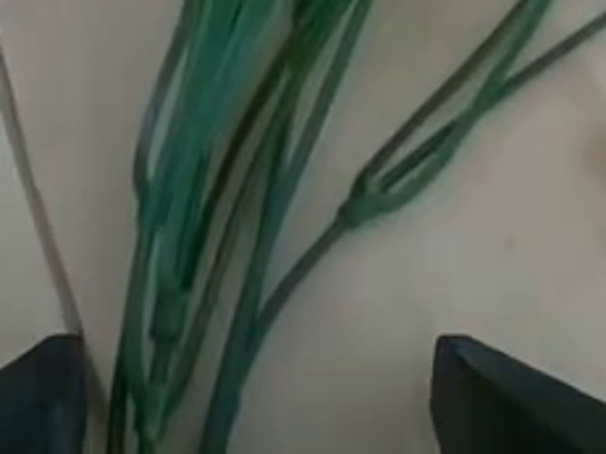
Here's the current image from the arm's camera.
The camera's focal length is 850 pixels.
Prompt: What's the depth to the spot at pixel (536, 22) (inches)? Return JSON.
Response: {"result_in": 5.5}

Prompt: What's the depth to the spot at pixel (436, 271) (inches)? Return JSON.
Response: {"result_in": 4.9}

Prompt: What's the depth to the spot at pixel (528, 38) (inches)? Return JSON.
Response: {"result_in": 5.5}

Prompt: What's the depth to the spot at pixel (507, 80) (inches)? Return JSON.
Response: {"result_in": 5.3}

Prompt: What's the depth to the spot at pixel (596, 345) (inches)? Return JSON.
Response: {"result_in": 4.9}

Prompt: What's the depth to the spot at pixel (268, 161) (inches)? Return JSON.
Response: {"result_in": 4.9}

